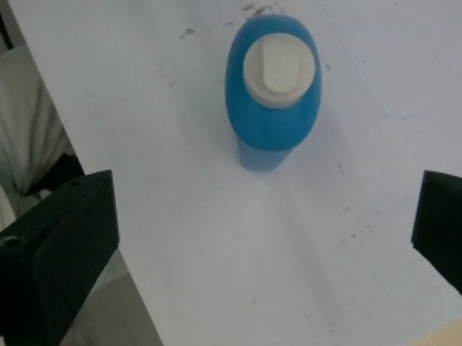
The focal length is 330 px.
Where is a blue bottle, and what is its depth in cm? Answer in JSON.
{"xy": [273, 71], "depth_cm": 14.0}
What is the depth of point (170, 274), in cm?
32.9
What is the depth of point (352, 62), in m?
0.339
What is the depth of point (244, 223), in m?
0.330
